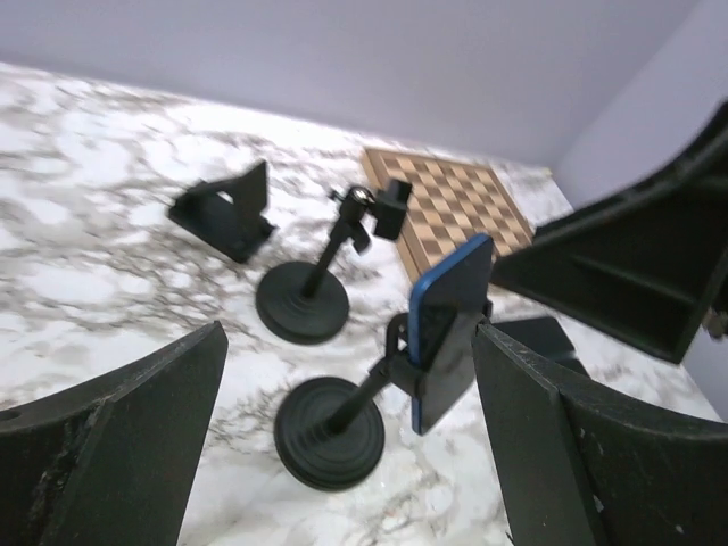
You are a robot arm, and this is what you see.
The black phone stand at (330, 432) sits 43.0 cm from the camera.
From the viewpoint, the spot at (648, 31) is farther than the spot at (683, 405) by approximately 11.7 cm.
From the viewpoint of this photo, the spot at (184, 275) is 48.8 cm away.
In the depth comparison of the spot at (317, 237) and the spot at (362, 113), the closer one is the spot at (317, 237).
Between the spot at (516, 104) and the spot at (397, 469), the nearer to the camera turns out to be the spot at (397, 469).
